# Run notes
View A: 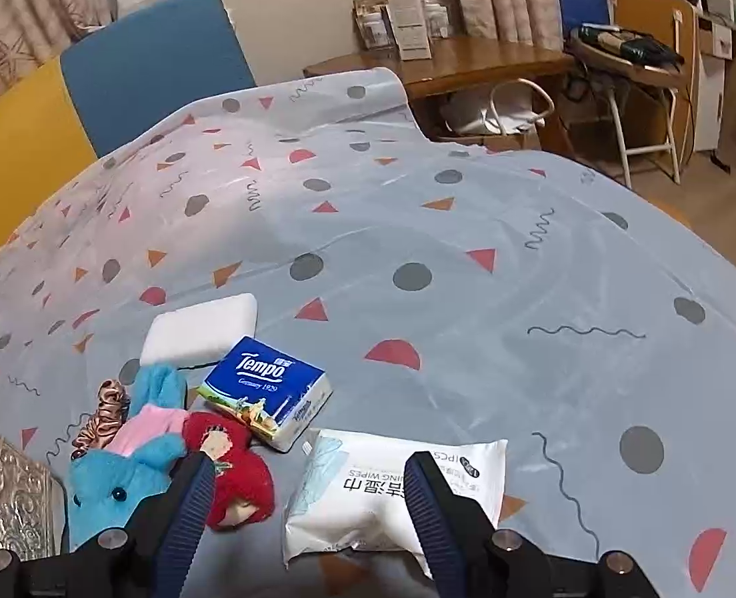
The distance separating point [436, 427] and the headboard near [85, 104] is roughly 932 millimetres.
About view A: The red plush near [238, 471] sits 189 millimetres from the camera.
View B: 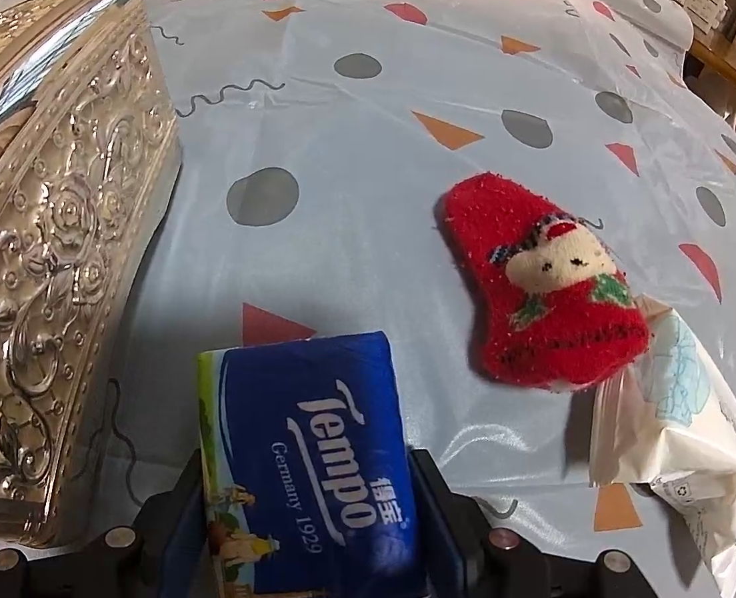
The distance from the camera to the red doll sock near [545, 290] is 119 millimetres.
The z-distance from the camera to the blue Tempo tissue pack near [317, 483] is 83 millimetres.
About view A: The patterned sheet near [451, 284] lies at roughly 320 millimetres from the camera.
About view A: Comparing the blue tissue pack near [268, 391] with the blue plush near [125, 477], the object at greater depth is the blue tissue pack.
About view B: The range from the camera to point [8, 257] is 62 millimetres.
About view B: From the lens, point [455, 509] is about 81 millimetres away.
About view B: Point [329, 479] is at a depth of 83 millimetres.
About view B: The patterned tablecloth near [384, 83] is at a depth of 211 millimetres.
